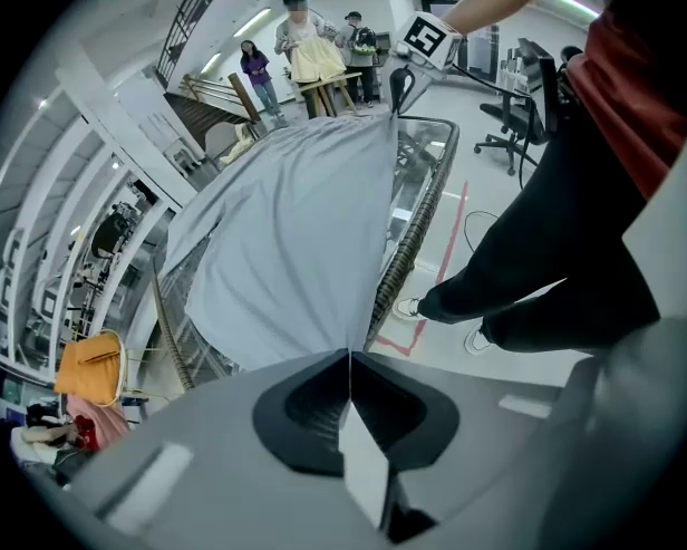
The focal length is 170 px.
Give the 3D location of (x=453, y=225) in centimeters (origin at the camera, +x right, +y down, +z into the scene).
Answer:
(67.1, -29.6, 89.1)

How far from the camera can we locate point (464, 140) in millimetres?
1211

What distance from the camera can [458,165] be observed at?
1085mm

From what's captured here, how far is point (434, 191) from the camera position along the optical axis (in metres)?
0.174

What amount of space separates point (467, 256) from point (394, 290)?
905 millimetres

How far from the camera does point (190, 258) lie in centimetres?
26.4

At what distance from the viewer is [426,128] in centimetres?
24.9

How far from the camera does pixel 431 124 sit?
25.4 centimetres

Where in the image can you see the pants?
[291,232]

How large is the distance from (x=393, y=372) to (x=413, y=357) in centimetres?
78.9

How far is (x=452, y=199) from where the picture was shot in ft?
3.184

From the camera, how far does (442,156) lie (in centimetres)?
20.1

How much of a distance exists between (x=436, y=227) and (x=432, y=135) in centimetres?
79.8

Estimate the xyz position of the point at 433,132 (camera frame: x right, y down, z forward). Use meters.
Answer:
(0.174, -0.276, 0.239)
